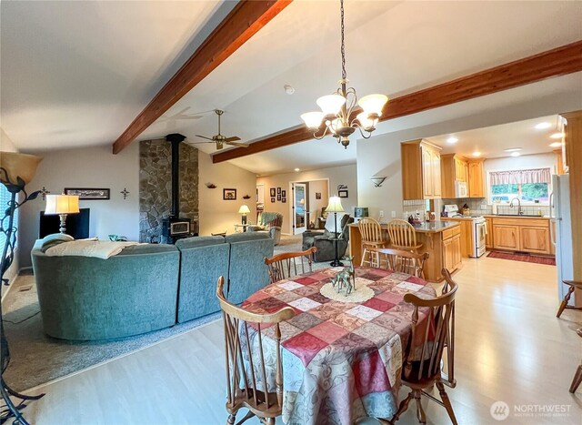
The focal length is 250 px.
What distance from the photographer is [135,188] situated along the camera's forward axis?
6.60 metres

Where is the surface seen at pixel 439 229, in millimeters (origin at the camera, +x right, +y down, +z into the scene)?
(2268, 264, 3816)

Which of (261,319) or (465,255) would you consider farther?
(465,255)

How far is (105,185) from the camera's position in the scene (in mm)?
6160

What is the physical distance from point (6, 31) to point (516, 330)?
472cm

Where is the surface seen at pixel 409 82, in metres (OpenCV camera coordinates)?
(1.48, -1.63, 3.13)

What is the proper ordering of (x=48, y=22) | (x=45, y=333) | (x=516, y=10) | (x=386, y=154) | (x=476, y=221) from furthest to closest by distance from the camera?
1. (x=476, y=221)
2. (x=386, y=154)
3. (x=45, y=333)
4. (x=516, y=10)
5. (x=48, y=22)

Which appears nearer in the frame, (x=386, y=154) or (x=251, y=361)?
(x=251, y=361)

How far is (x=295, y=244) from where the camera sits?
7.61 metres

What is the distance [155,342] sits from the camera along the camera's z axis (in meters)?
2.42

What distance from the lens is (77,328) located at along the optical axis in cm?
237

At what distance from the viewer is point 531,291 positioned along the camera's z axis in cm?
346

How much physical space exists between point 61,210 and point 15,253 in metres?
2.60

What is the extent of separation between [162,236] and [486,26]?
7383 mm

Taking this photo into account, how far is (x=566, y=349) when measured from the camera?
2178 millimetres

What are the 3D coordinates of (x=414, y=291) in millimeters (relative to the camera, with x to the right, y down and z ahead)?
(821, 527, 1666)

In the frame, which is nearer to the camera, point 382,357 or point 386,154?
point 382,357

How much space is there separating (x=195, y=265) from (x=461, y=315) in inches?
120

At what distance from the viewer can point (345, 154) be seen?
6859mm

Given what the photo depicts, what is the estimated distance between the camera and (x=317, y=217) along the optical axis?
34.1 feet

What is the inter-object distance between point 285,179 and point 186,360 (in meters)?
8.05

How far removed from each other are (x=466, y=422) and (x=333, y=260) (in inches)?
162

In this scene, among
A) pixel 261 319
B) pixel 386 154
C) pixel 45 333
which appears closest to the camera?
pixel 261 319
